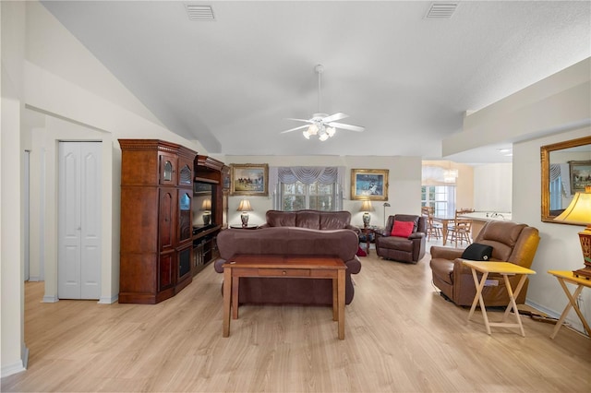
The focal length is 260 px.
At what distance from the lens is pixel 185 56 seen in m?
3.59

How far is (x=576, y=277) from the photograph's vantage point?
2432 millimetres

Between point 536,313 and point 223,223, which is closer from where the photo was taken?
point 536,313

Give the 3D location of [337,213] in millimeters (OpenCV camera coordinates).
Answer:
(1094, 445, 6645)

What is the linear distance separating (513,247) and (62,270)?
236 inches

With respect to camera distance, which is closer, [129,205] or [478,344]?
[478,344]

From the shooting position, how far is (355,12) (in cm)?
280

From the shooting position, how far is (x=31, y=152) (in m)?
4.00

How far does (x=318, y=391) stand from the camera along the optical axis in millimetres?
1862

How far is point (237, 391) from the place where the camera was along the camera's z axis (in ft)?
6.13

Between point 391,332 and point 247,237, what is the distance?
1.89 metres

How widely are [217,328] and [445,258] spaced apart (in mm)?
3459

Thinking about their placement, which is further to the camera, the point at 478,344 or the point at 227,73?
the point at 227,73

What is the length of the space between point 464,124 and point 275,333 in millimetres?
4890

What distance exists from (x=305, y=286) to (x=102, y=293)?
8.90 feet

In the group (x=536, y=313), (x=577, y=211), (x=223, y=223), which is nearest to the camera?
(x=577, y=211)

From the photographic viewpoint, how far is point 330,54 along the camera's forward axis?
3459 mm

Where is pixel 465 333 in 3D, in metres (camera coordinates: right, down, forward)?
(1.80, 1.45, 2.69)

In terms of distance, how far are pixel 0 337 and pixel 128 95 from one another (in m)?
3.32

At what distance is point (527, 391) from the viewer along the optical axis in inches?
74.3

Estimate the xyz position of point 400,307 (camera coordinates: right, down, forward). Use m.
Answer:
(1.37, 1.45, 3.33)

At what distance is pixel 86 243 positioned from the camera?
3.49 m

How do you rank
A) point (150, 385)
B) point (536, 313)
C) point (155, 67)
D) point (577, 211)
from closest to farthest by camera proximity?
point (150, 385) → point (577, 211) → point (536, 313) → point (155, 67)
